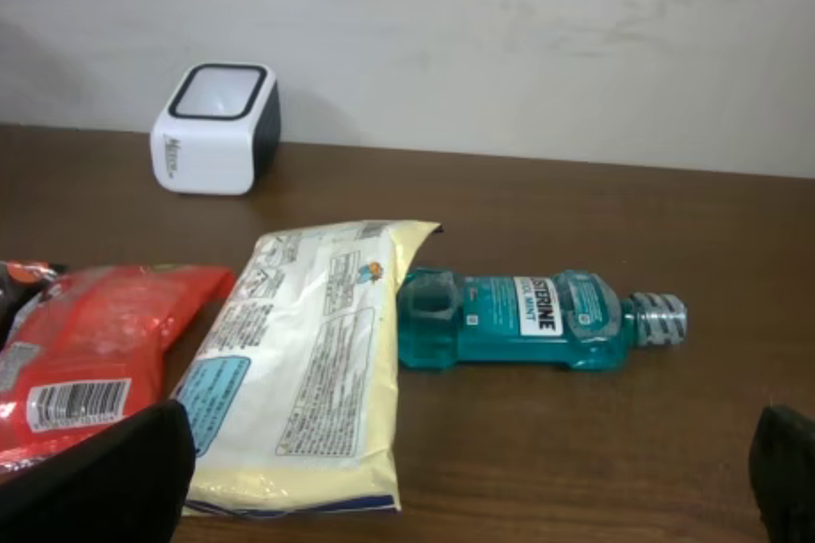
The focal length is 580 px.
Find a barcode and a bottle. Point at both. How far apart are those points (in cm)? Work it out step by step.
Barcode: pixel (77, 403), depth ≈ 26.5 cm
Bottle: pixel (538, 320), depth ≈ 33.4 cm
Offset in the image plane ≈ 22.4 cm
Depth offset = 33.4 − 26.5 = 6.9 cm
Distance = √(offset in the image plane² + depth offset²) = √(22.4² + 6.9²) = 23.4 cm
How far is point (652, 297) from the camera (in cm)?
36.4
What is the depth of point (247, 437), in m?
0.26
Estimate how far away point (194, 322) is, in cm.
37.0
